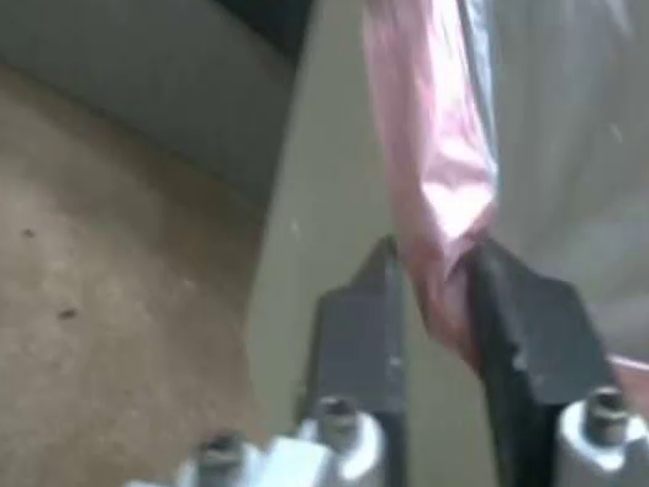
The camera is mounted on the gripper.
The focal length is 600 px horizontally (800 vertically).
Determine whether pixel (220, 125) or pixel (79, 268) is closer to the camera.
pixel (79, 268)
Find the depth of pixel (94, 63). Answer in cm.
about 73.0 cm
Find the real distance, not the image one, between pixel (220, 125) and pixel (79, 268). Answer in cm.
about 24.1 cm
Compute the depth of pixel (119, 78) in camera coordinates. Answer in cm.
about 74.7 cm
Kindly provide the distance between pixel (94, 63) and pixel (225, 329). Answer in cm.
about 27.8 cm
